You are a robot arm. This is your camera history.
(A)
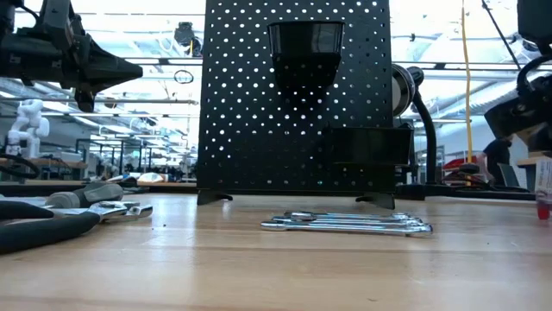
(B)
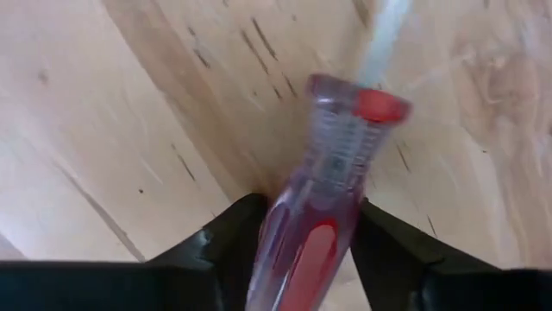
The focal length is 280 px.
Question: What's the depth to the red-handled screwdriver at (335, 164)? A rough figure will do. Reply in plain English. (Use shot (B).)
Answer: Seen from the camera, the red-handled screwdriver at (335, 164) lies at a depth of 8 centimetres.

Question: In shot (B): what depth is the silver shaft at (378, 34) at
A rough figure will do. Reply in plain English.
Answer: The picture puts the silver shaft at (378, 34) at a depth of 8 centimetres.

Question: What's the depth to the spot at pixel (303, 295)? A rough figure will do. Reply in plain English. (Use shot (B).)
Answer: The distance between the lens and the spot at pixel (303, 295) is 9 centimetres.

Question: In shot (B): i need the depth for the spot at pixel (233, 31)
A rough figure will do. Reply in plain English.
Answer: The spot at pixel (233, 31) appears at a camera distance of 8 centimetres.

